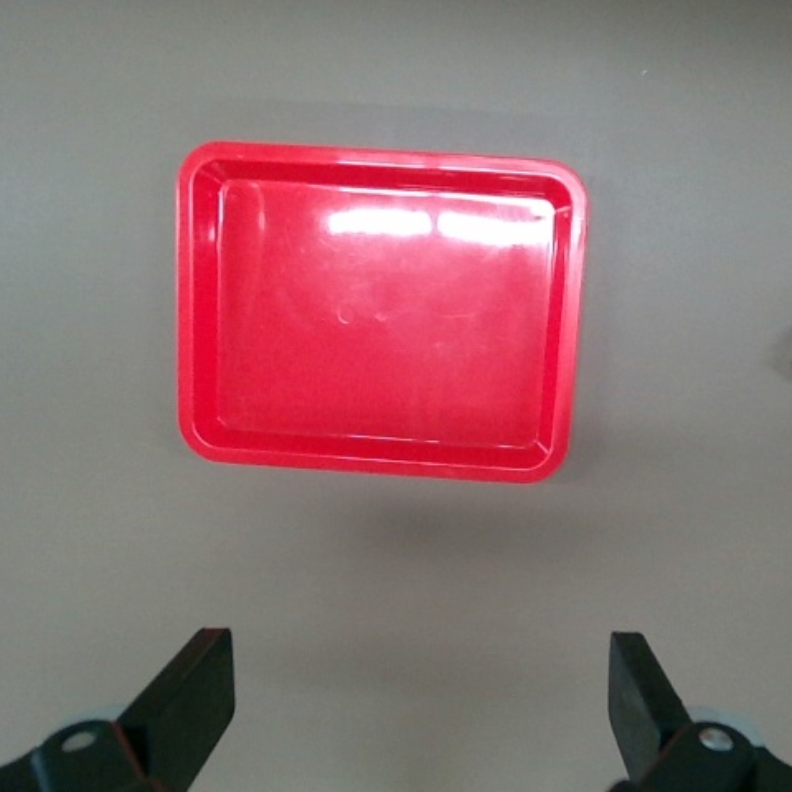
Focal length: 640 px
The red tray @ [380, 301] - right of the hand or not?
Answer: no
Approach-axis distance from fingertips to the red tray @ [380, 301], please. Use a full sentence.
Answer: In the gripper's forward direction, the gap from the tips to the red tray @ [380, 301] measures 40cm.
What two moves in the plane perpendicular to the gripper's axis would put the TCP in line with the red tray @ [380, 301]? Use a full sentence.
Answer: The in-plane displacement from the gripper axis to the red tray @ [380, 301] amounts to 6cm to the left and 12cm up.
